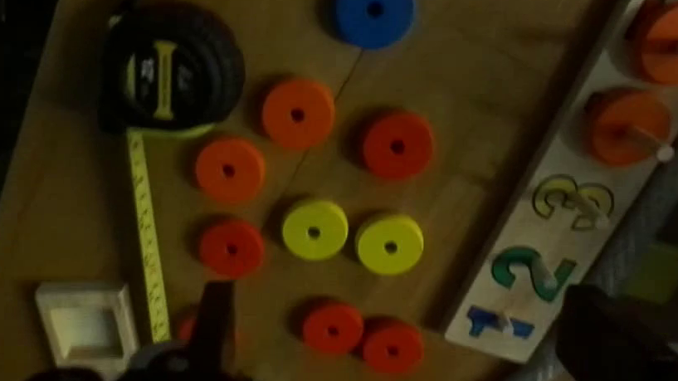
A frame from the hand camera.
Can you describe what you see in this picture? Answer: Colourful discs with holes in their centres are scattered on a wooden surface, with a tape measure, a small square wooden piece and a numbered board with pegs around them.
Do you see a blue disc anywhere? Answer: Yes, at the top.
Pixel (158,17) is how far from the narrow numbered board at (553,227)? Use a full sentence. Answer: The real-world distance between the narrow numbered board at (553,227) and pixel (158,17) is approximately 0.224 metres.
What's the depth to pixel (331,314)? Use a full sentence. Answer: Pixel (331,314) is at a depth of 0.363 metres.
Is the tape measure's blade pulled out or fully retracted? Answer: Pulled out.
